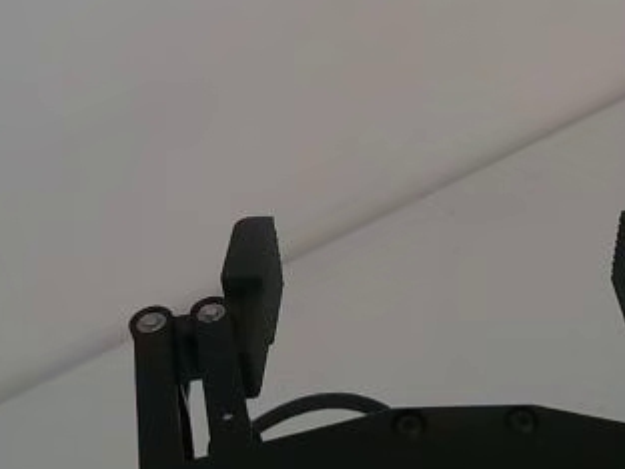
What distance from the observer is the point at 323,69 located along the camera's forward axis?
0.423 m

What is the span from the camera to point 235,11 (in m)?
0.393

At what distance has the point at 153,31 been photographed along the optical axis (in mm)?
384

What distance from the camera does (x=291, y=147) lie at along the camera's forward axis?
0.436 meters

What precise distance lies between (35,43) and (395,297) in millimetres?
222

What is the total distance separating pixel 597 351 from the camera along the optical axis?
0.364 metres

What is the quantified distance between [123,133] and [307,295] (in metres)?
0.139

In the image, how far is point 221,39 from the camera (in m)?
0.397

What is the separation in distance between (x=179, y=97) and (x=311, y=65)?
0.071m

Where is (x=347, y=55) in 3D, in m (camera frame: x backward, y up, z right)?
(-0.424, 0.098, 0.019)

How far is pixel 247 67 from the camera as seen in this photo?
0.408 meters

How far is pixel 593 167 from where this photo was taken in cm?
48.7

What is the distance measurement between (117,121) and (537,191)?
0.252 m

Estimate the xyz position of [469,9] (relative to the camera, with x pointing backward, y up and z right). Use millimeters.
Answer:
(-438, 130, 90)

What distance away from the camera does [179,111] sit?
40.6 centimetres

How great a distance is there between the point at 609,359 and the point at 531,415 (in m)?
0.262

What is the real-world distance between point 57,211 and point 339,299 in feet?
0.508

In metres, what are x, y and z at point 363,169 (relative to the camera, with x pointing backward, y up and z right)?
(-0.459, 0.038, 0.030)
